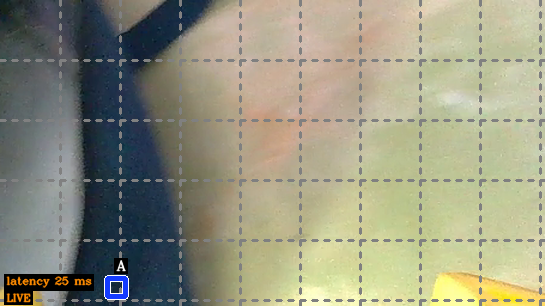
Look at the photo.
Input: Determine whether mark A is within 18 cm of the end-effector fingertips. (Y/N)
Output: Y
